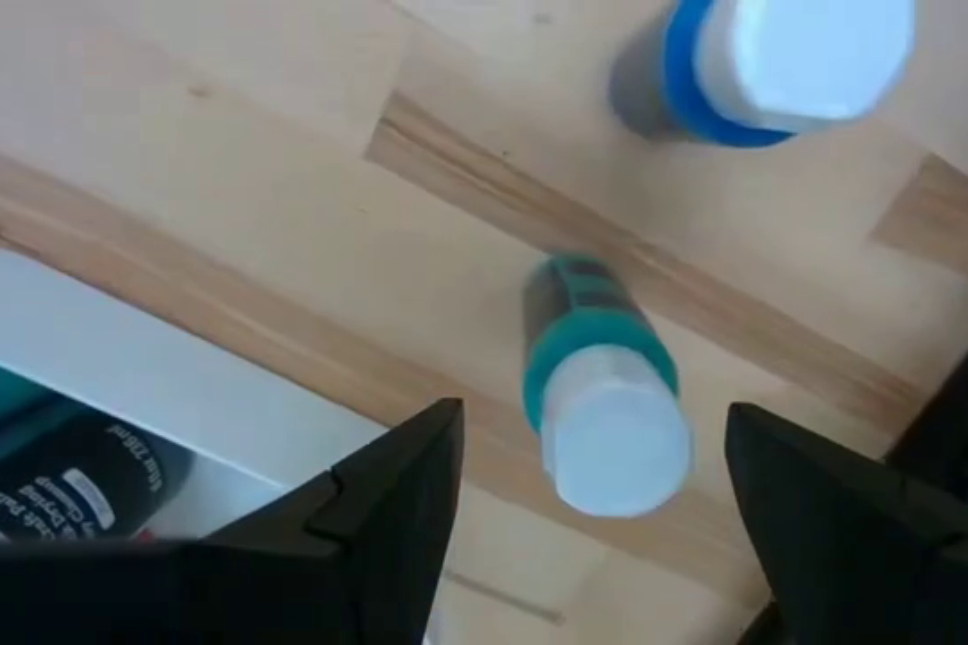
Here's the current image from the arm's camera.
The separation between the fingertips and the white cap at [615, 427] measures 0.9 centimetres.
